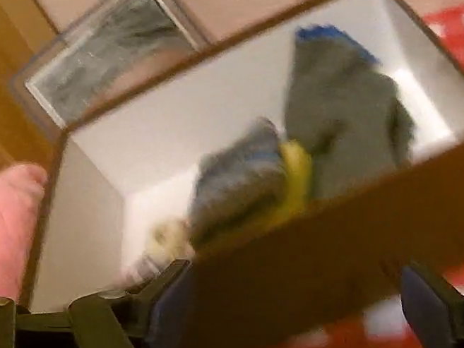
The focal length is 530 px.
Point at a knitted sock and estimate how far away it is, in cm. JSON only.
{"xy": [243, 180], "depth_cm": 40.3}
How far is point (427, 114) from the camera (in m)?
0.471
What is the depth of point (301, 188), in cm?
42.0
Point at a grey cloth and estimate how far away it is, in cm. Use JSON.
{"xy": [344, 113], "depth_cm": 43.4}
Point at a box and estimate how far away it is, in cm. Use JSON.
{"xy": [125, 167], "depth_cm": 53.8}
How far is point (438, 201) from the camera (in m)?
0.298
